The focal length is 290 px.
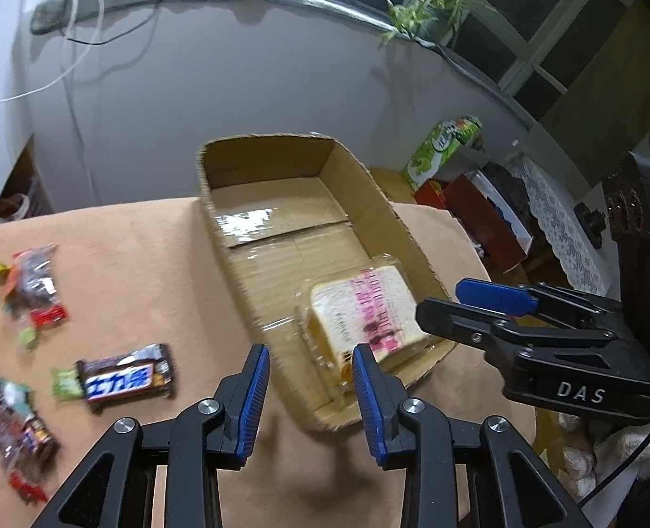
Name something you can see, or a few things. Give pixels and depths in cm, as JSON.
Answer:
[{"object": "open cardboard box", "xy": [298, 168], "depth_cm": 33.0}, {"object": "chocolate bar", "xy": [127, 379], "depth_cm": 15.3}]

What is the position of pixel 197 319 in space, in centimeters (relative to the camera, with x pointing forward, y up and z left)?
(21.5, -4.5, 10.4)

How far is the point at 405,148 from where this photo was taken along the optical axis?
85.5cm

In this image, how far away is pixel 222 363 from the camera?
0.20 m

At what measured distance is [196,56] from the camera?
1.385ft

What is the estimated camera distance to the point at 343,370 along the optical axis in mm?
197

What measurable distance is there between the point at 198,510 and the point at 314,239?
0.897 feet

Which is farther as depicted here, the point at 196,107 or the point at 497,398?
the point at 196,107

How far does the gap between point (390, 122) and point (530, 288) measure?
73.0 centimetres

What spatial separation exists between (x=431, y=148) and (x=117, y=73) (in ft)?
2.88

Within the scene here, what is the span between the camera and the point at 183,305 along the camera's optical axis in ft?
0.71

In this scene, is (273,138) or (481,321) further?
(273,138)

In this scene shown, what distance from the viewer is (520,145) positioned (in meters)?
0.89

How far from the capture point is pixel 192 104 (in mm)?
518

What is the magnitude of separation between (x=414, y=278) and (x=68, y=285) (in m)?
0.33

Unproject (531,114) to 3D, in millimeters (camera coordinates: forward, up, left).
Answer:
(1480, 1103, -1514)

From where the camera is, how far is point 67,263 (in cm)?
18.2

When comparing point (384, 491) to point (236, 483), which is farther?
point (384, 491)
